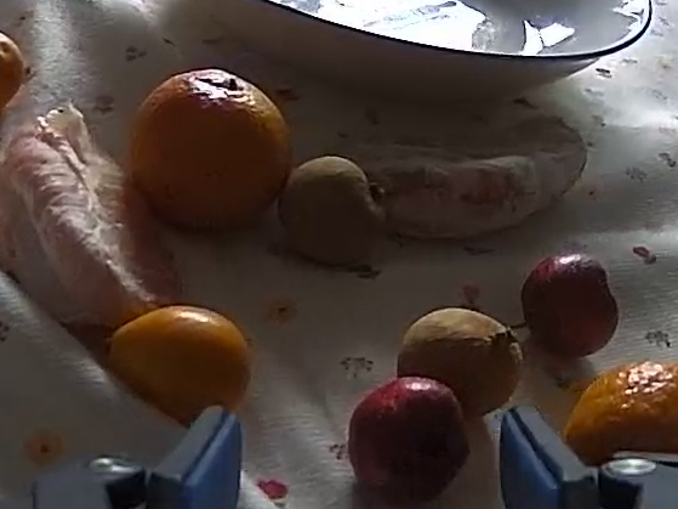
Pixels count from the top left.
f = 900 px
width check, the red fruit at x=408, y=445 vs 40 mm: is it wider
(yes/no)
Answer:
No
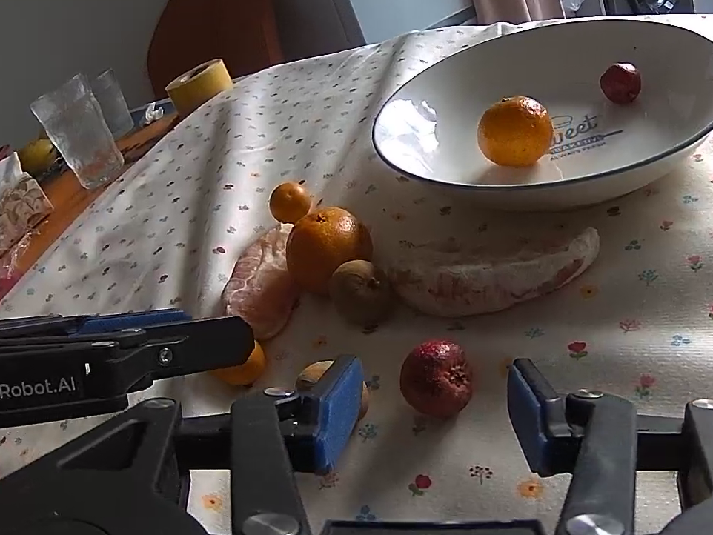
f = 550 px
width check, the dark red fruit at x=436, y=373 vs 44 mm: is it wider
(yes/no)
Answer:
No
